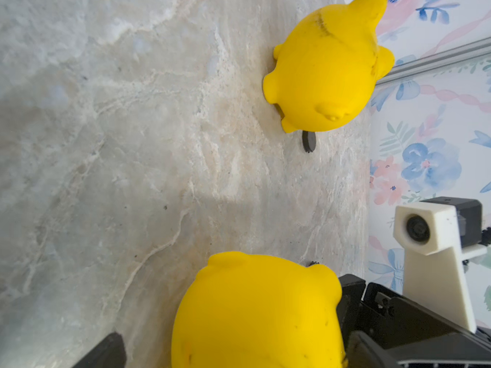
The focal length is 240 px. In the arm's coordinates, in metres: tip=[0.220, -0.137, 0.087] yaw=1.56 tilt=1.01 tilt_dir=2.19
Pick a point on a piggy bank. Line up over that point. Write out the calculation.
Piggy bank: at (331, 58)
Where the gripper would land: (133, 300)
Error right in the picture ~ 0.137 m
Error up in the picture ~ 0.174 m
Picture right, in the arm's axes = (cos(yaw), sin(yaw)) = (cos(1.56), sin(1.56)) = (0.011, 1.000)
Picture up, in the arm's axes = (-sin(yaw), cos(yaw)) = (-1.000, 0.011)
Move = error right * picture right + error up * picture up = 0.137 * (0.011, 1.000) + 0.174 * (-1.000, 0.011) = (-0.172, 0.139) m
Goal = tip + move = (0.220, -0.137) + (-0.172, 0.139) = (0.048, 0.002) m
Length of the move = sqrt((-0.172)**2 + 0.139**2) = 0.221 m
Lined up before the move (within 0.02 m)? 0.221 >= 0.02, so no
